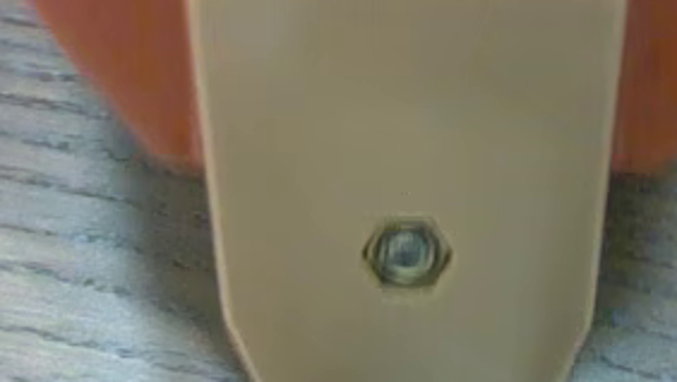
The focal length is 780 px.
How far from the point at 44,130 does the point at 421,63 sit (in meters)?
0.043

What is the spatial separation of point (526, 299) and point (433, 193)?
1.4 cm

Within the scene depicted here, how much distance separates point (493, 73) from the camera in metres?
0.063

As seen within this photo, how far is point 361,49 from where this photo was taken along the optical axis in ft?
0.207

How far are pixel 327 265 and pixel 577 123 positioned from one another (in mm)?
25

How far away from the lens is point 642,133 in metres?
0.075

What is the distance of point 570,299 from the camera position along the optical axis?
70 mm

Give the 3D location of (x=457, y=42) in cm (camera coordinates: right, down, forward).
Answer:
(1.0, -1.2, 6.2)

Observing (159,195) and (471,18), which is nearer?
(471,18)

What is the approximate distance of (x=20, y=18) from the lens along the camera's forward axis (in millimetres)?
80

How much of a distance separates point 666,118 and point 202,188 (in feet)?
0.159

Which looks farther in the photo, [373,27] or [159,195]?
[159,195]

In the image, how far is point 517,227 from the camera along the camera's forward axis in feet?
0.221

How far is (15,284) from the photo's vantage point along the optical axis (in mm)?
93

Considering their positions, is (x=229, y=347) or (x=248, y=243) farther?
(x=229, y=347)

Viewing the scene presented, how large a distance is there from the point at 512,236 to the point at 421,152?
1.1 cm

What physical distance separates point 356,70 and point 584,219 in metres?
0.024

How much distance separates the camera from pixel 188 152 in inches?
3.20

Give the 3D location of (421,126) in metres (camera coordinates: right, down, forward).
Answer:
(0.007, -0.005, 0.065)

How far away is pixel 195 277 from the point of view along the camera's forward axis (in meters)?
0.089

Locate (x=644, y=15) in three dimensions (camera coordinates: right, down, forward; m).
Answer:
(0.028, -0.016, 0.069)
